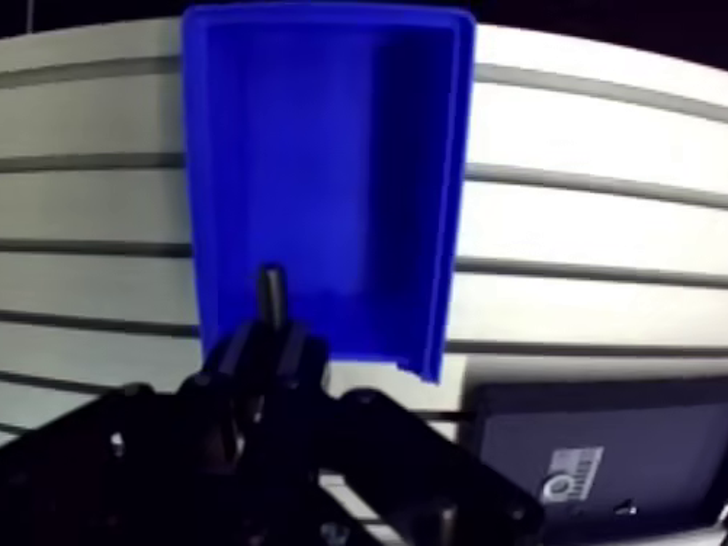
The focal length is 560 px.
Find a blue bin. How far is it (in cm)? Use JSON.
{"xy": [327, 84], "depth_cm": 25.1}
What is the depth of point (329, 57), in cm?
24.6
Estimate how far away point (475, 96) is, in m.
0.255
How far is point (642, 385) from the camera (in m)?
0.318
